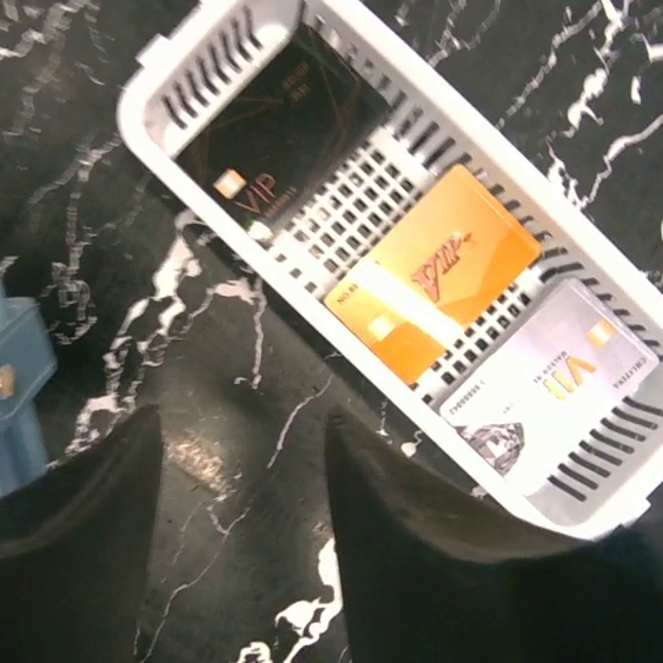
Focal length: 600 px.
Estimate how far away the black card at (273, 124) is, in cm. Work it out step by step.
Physical size ≈ 5.5 cm
Opposite edges: (240, 93), (328, 176)
Apparent size = √((328 - 240)² + (176 - 93)²) = 121 px
Depth = focal length · physical size / apparent size = 600 · 5.5 / 121 = 27.3 cm
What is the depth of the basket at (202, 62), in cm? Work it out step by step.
Physical size ≈ 10.8 cm
Opposite edges: (333, 345), (517, 152)
Apparent size = √((517 - 333)² + (345 - 152)²) = 267 px
Depth = focal length · physical size / apparent size = 600 · 10.8 / 267 = 24.3 cm
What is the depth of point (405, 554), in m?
0.073
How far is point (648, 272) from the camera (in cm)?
28.4
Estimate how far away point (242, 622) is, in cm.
29.4
